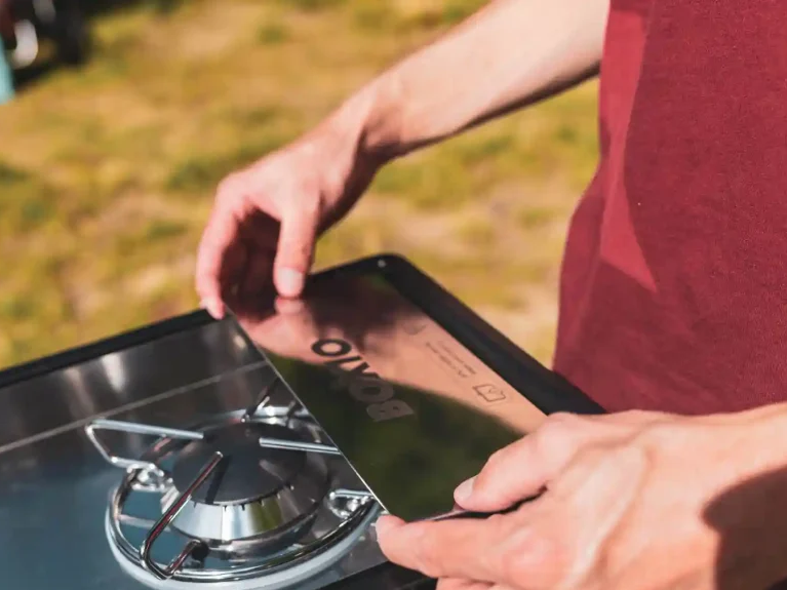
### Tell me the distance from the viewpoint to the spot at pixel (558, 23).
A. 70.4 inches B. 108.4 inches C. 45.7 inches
C. 45.7 inches

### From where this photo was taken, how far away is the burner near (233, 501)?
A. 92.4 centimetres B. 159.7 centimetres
A. 92.4 centimetres

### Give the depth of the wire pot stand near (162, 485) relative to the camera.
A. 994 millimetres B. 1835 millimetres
A. 994 millimetres

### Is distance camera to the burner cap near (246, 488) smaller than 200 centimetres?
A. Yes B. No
A. Yes

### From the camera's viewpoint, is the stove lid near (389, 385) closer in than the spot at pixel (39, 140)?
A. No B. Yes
B. Yes

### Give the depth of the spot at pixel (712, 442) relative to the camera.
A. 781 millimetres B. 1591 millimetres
A. 781 millimetres

